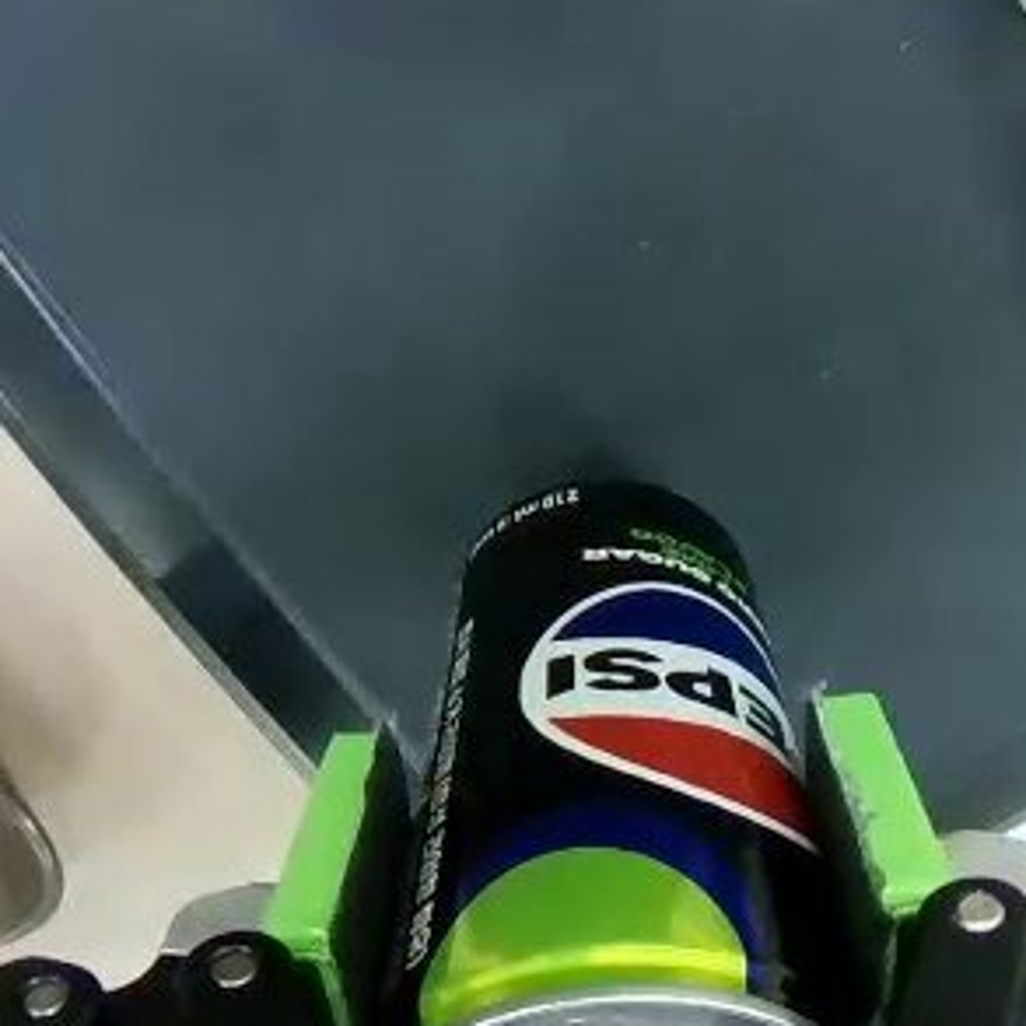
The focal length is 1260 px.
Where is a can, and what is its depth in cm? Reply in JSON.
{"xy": [618, 968], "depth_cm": 9.7}
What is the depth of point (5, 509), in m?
0.235
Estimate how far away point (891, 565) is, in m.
0.241
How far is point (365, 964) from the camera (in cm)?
10.9
